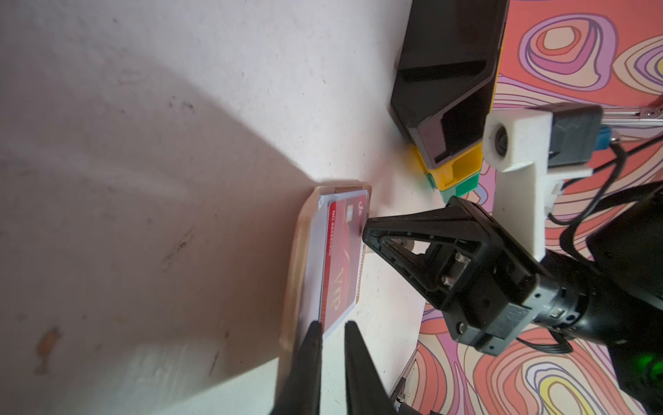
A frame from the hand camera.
Range to point <142, 241>? Tell me briefly.
=> Relative to the camera, point <142, 241> sits at a depth of 6.8 cm.
Where along the depth axis is point <252, 130>, counting from the camera? Tell me briefly.
=> The camera is separated from point <252, 130> by 9.0 cm.
Quick check: how far is point <252, 130> from point <142, 241>? Tell me briefly.
=> A string stretched from point <252, 130> to point <142, 241> would measure 5.0 cm.
